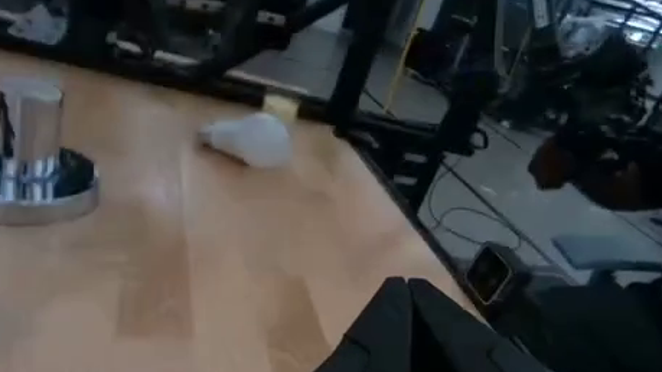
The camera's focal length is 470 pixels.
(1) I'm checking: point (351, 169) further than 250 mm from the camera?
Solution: Yes
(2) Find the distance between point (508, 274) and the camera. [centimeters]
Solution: 39.2 cm
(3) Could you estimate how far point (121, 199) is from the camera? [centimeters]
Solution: 39.3 cm
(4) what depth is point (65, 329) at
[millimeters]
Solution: 261 mm
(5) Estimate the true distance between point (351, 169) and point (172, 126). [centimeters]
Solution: 22.2 cm
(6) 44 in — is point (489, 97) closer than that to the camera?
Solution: Yes
